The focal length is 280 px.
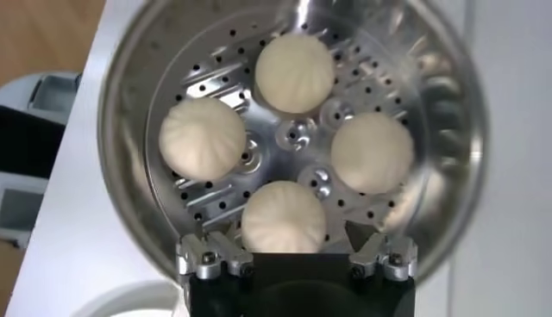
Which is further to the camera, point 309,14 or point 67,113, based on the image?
point 67,113

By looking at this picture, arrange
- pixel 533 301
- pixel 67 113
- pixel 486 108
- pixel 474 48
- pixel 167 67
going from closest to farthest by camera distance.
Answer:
1. pixel 486 108
2. pixel 167 67
3. pixel 533 301
4. pixel 474 48
5. pixel 67 113

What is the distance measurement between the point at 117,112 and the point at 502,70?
49.5cm

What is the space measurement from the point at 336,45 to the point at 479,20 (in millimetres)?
327

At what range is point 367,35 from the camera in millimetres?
291

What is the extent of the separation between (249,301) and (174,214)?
0.16 m

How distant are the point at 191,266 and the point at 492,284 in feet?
1.29

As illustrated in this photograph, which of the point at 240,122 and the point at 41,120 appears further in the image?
the point at 41,120

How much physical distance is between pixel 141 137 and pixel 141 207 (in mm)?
70

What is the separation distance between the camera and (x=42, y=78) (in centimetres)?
94.4

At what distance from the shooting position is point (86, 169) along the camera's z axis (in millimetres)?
405

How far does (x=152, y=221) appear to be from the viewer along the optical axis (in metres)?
0.23

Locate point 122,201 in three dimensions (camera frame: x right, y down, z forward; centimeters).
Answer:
(-11.0, 2.9, 19.7)

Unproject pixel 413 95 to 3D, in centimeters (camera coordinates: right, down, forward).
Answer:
(13.0, -6.3, 27.3)

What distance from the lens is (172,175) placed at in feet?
0.88

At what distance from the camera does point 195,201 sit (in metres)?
0.27

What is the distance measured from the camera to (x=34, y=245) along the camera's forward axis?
38.4cm

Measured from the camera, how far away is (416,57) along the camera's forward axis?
0.842 feet

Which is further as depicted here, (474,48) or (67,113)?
(67,113)

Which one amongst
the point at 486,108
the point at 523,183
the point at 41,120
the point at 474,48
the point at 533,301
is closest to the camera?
the point at 486,108

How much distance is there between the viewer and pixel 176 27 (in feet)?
0.84

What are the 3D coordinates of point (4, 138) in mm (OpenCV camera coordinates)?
(-670, -52, 684)

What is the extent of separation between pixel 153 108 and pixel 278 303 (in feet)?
0.72
